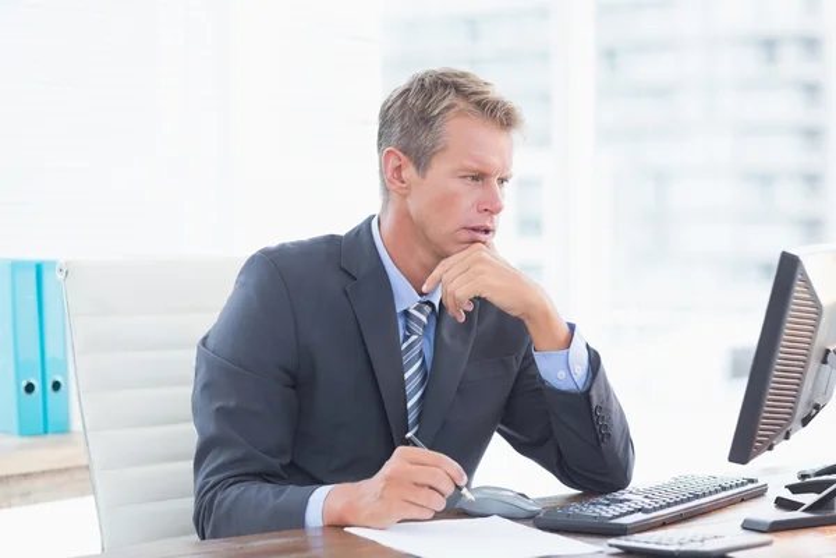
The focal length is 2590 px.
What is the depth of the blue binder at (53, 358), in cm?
405.7
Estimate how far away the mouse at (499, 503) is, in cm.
330.5
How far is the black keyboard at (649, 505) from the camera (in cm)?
329.4
